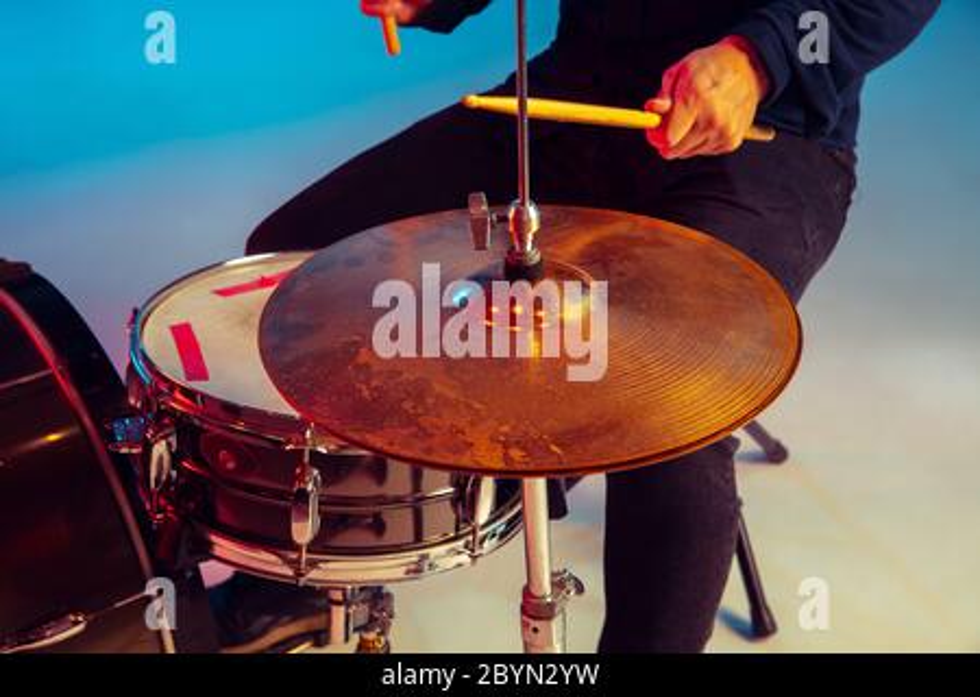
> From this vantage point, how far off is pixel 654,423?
1.07 m
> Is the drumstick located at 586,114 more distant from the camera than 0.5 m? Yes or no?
yes
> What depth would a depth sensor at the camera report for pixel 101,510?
1.35 m
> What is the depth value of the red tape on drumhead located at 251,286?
1.46 m
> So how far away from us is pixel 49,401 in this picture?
1.33 m
